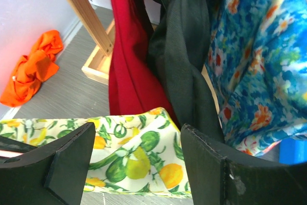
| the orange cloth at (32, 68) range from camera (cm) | 59.8 |
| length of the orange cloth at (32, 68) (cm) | 31.5 |
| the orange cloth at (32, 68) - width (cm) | 11.6 |
